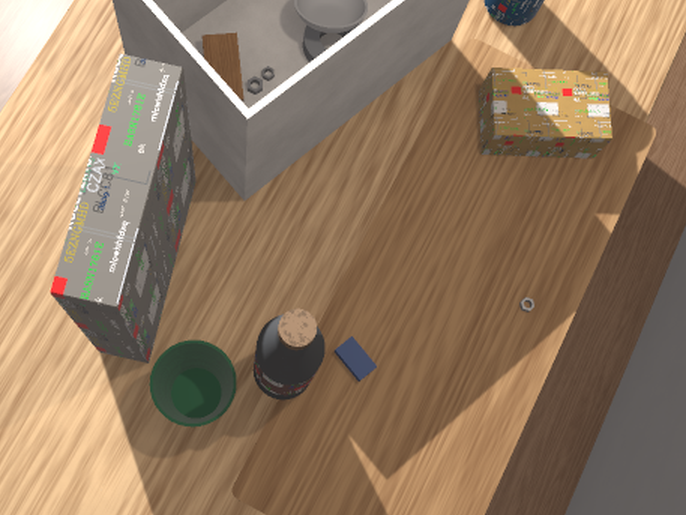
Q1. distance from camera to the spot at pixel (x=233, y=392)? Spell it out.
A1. Eighty-eight centimetres.

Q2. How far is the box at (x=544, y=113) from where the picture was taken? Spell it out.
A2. One hundred one centimetres.

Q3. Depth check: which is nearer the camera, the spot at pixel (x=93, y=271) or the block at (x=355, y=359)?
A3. The spot at pixel (x=93, y=271).

